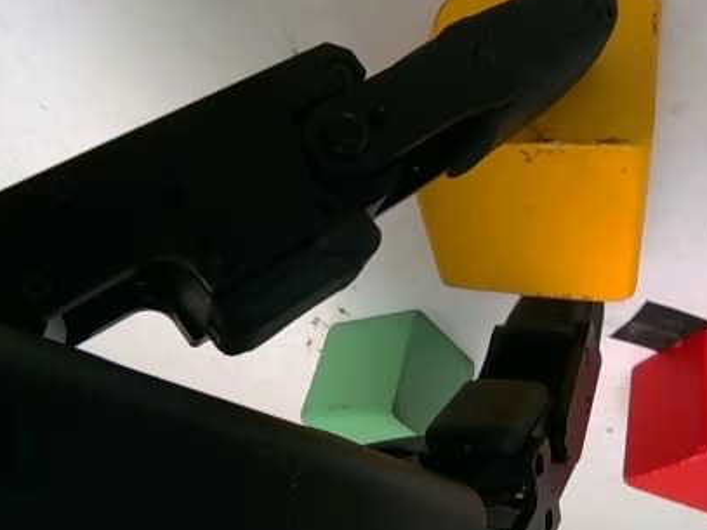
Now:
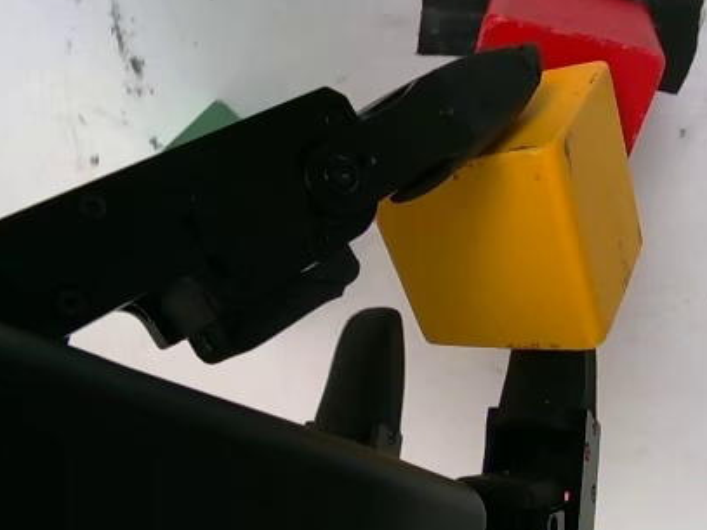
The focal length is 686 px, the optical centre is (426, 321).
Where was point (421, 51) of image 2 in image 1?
[614, 336]
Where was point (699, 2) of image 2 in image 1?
out of view
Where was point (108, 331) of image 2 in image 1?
[244, 375]
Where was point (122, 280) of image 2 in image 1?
on the gripper
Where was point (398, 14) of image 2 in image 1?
[606, 317]
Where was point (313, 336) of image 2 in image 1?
hidden
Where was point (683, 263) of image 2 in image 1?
out of view
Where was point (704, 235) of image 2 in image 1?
out of view
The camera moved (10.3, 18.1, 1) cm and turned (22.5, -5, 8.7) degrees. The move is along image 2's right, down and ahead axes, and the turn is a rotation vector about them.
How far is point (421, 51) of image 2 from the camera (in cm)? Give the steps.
In image 1: (614, 336)
Lens distortion: small
Without the rotation = (614, 336) rotated by (-22.5, 5, -8.7) degrees = (722, 588)
Shift in y = 588 - 51 = 537 px
Pixels from centre = 588 - 321 = 267 px
Depth = (focal length * move down - pixels from centre * move ahead) / shift = (686 * 18.1 - 267 * 1) / 537 = (12416.6 - 267) / 537 = 12149.6 / 537 = 22.6 cm
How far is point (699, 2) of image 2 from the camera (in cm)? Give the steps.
In image 1: out of view, so can't triangulate
Estimated depth ~ 20.3 cm
